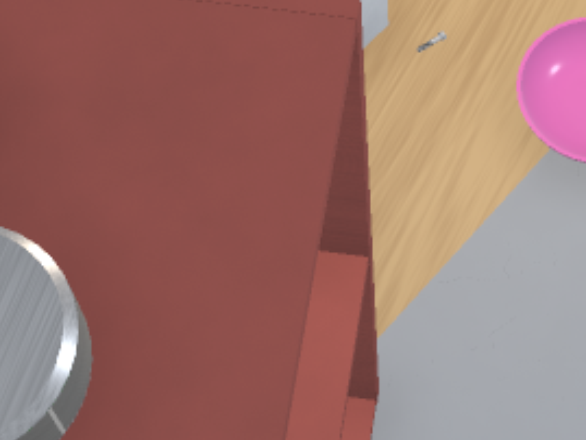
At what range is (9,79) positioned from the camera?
24.31 inches

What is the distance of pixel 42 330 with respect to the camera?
53.6 centimetres

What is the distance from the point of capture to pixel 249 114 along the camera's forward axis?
60.5 cm

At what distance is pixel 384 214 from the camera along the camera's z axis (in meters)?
1.103

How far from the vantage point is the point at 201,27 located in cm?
62.2

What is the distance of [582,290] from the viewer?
107.0cm

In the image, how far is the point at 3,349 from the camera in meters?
0.534

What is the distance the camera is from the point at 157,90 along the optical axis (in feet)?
2.007

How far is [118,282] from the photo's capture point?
0.580 metres
